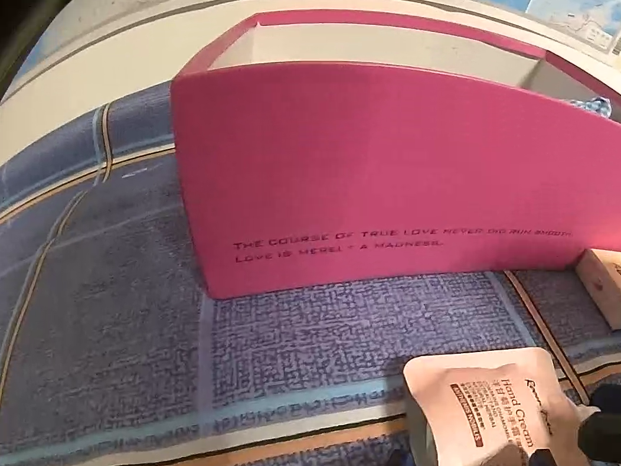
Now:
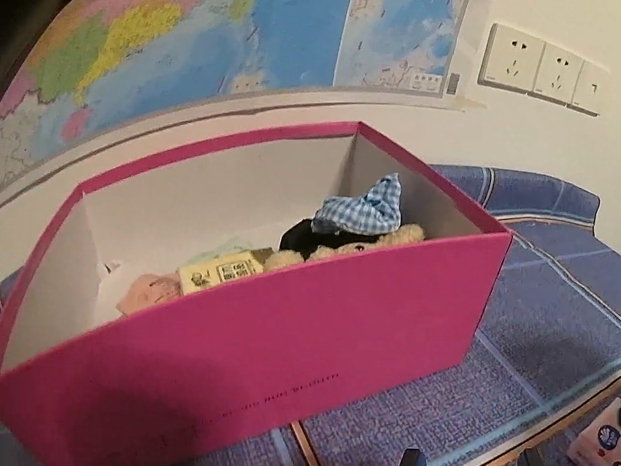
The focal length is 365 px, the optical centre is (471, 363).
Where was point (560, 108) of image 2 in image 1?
out of view
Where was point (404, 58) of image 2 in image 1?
[587, 11]
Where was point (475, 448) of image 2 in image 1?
out of view
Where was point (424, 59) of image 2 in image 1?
[602, 17]
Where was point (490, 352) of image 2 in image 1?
out of view
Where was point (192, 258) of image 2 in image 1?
hidden
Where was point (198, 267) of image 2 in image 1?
hidden
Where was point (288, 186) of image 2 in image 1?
hidden
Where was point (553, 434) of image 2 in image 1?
out of view
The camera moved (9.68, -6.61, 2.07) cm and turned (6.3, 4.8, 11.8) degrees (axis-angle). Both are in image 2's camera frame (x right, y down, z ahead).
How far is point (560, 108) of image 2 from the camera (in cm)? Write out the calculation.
In image 1: out of view, so can't triangulate
Depth ≈ 42.2 cm
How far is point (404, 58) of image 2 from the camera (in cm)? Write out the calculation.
In image 1: (587, 11)
Lens distortion: too large to triangulate
Depth ≈ 27.2 cm
